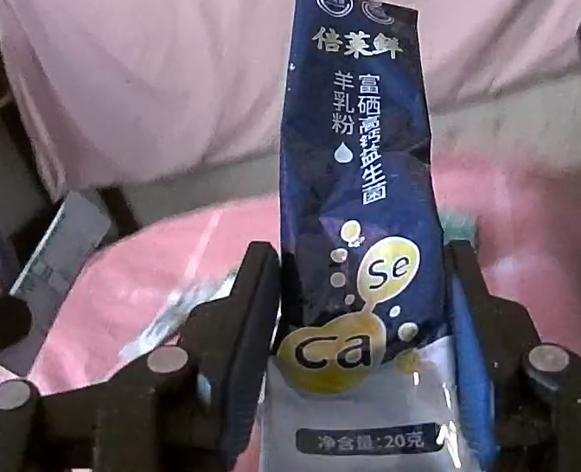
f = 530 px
**Question:** Are the camera and the navy sachet at [360, 181] more than 300 mm apart? If it isn't there, say 'None'.
**Answer:** no

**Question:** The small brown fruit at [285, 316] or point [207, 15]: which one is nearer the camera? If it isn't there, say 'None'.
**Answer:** None

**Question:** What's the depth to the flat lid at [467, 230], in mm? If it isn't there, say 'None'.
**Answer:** None

**Question:** Tell me which of point [12, 126] and point [539, 108] sits nearer to the lens.
**Answer:** point [539, 108]

**Question:** Report the point-to-point distance between point [330, 456] and point [142, 222]. I need it in mm.
**Answer:** 1608 mm

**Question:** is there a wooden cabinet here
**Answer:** no

